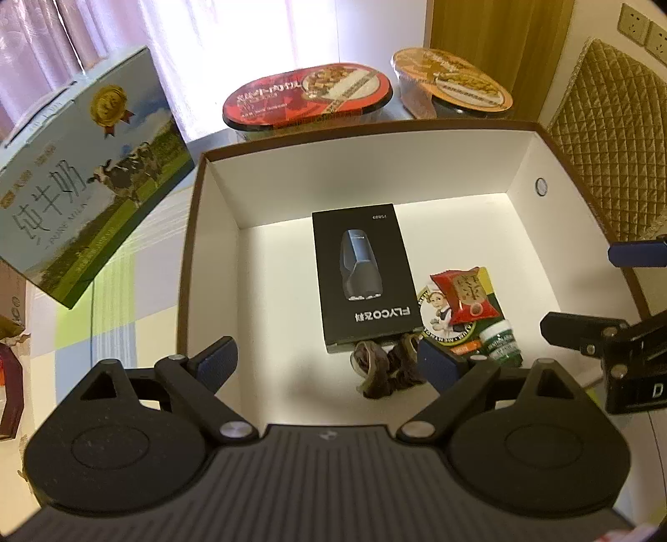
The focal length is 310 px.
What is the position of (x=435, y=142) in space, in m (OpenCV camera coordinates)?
(0.103, -0.118, 0.268)

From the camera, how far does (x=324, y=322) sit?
0.788 feet

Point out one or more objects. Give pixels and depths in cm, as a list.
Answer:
- open cardboard box [375,166]: 29.0 cm
- black FLYCO shaver box [361,275]: 25.7 cm
- counter [113,292]: 31.6 cm
- red instant rice bowl [309,98]: 32.2 cm
- pure milk carton [84,183]: 25.9 cm
- orange instant bowl [452,85]: 33.5 cm

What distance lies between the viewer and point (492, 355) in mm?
237

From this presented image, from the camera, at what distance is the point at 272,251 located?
12.92 inches

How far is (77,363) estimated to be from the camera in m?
0.270

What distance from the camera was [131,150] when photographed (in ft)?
0.979

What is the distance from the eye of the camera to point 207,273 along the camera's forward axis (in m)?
0.228

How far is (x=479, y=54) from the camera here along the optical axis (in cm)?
48.0

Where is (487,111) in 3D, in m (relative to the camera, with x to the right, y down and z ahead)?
(0.192, -0.186, 0.303)

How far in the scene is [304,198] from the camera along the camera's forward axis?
31.8cm

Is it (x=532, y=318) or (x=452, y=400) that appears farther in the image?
(x=532, y=318)

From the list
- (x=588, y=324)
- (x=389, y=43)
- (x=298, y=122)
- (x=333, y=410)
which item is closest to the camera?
(x=588, y=324)

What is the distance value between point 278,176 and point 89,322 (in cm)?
29.3

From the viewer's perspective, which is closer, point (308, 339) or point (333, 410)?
point (333, 410)

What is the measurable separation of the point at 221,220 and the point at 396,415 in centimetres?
23.9

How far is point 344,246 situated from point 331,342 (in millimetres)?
86

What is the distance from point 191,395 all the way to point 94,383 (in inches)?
1.33
